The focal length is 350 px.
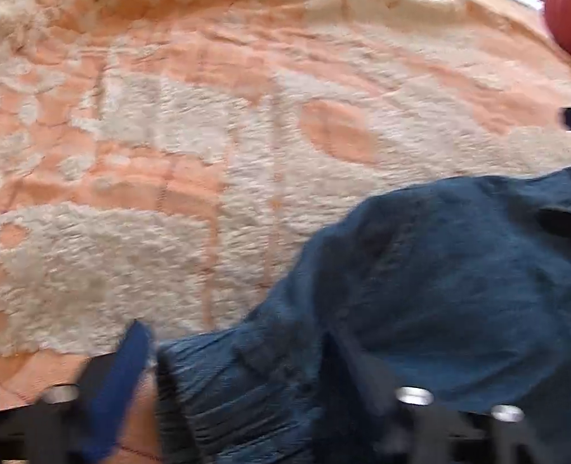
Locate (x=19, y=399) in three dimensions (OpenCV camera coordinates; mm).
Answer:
(-94, 61, 85)

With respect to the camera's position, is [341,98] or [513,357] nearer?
[513,357]

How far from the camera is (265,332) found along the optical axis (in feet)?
0.323

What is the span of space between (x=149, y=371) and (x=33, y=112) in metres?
0.179

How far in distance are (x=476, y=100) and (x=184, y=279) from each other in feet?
0.907

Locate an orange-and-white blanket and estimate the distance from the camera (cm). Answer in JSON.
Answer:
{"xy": [128, 125], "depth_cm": 16.7}

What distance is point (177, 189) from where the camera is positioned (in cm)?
14.7

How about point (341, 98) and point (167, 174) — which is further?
point (341, 98)

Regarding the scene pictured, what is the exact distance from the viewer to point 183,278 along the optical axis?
0.412ft

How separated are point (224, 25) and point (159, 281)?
228 mm

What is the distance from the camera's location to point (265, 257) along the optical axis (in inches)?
5.42

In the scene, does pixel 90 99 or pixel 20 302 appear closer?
pixel 20 302

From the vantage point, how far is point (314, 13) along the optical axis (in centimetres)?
27.7

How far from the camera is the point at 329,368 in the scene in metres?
0.094

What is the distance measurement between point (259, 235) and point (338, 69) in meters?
0.159

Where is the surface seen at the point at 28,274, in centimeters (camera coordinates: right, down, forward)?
(-10.3, 1.7, 11.0)

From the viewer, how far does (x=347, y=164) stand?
17.5 cm

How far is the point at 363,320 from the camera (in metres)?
0.113
